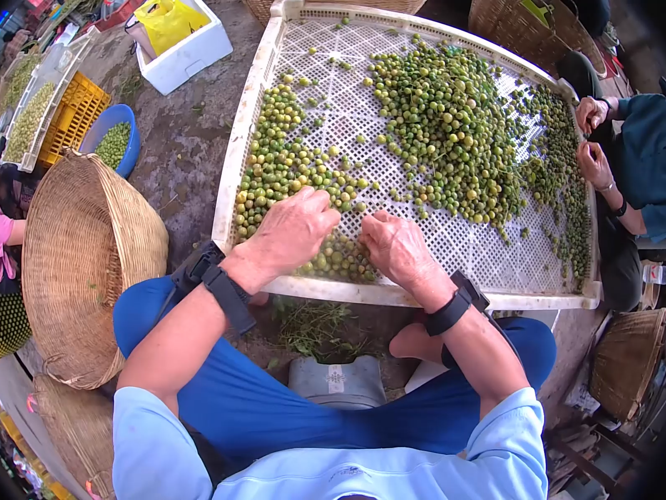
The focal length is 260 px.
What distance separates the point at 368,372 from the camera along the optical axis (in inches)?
22.35

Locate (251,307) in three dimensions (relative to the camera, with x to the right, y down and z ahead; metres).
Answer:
(-0.215, 0.152, 0.646)

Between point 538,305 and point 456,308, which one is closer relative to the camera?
point 456,308

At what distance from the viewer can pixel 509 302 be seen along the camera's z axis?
13.45 inches

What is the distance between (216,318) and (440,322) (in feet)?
0.82

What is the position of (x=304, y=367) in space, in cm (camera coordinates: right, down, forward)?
(-6.8, 29.4, 59.0)

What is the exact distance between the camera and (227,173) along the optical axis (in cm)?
33.4

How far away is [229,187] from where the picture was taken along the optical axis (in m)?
0.34

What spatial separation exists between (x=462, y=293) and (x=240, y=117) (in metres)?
0.40

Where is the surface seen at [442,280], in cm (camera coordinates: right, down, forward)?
(13.3, 3.7, 29.2)

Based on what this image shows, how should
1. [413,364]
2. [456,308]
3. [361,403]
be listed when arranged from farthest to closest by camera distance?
[413,364] > [361,403] > [456,308]

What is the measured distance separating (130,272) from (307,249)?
1.129 ft

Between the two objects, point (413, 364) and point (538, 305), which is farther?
point (413, 364)

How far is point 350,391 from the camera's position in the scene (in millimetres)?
475

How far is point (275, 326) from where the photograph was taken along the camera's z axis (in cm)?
65.2

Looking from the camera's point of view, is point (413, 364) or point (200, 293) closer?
point (200, 293)

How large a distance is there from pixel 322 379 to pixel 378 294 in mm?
309

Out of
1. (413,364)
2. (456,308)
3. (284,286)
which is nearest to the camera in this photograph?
(456,308)

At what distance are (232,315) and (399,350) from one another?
48.4 cm

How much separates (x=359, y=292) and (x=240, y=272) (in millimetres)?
159

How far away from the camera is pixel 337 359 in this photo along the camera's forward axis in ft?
2.14

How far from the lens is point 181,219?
64.7 centimetres

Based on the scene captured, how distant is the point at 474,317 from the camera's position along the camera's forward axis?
264 mm
